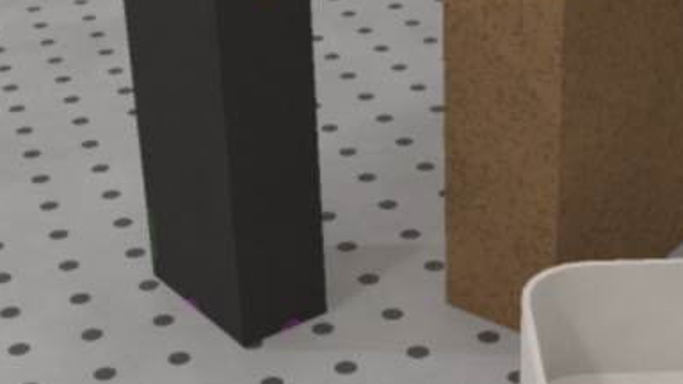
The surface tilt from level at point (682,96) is 90 degrees.
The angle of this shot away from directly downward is 62 degrees.
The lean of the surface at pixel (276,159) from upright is 0 degrees.
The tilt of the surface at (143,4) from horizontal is 90 degrees.
